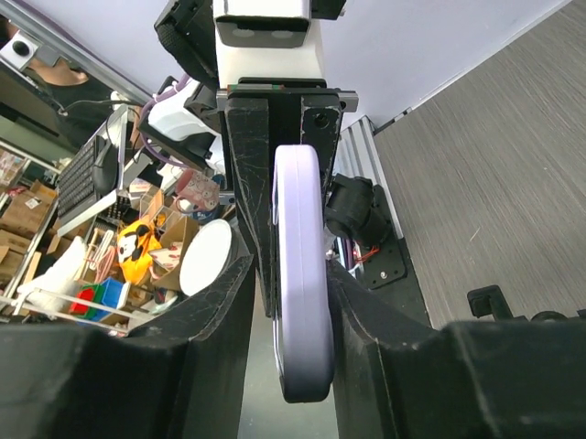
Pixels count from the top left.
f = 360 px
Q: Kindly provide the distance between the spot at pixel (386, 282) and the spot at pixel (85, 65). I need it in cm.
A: about 67.1 centimeters
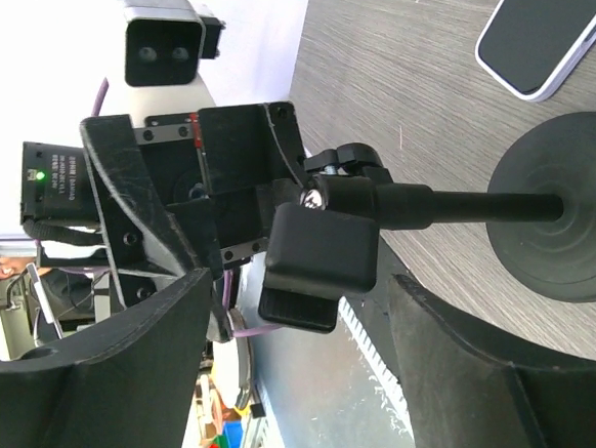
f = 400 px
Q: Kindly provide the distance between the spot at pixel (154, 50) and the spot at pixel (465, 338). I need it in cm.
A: about 20.8 centimeters
